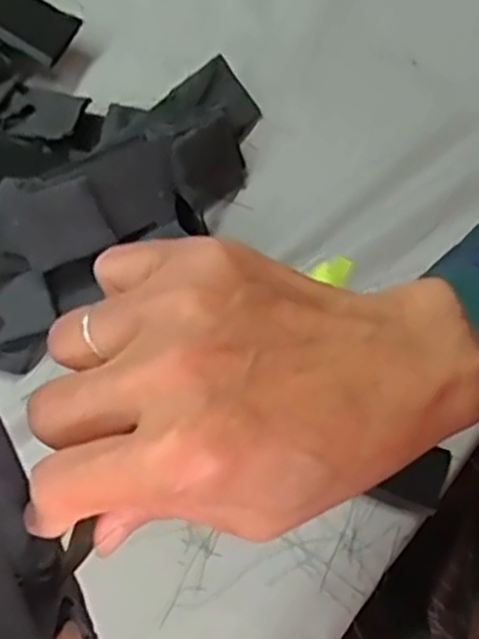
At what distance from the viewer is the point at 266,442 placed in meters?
0.19

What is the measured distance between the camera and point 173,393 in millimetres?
194

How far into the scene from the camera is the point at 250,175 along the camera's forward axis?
0.53 m

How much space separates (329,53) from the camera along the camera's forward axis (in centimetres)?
54.8

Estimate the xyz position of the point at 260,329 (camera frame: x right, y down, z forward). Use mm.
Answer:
(6, 4, 206)

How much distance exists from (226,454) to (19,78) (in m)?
0.42

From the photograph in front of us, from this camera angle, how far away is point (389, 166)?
53.4 cm

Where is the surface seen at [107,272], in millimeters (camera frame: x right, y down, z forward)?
(-38, -12, 230)

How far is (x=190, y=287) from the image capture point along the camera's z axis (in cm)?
20.7

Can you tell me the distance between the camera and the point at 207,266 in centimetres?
21.0

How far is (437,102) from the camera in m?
0.54

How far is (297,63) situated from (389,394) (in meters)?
0.40

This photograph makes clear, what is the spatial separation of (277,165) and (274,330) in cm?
34.6

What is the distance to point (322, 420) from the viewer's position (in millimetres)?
201

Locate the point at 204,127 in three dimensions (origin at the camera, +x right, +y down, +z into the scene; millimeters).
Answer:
(-19, -115, 489)
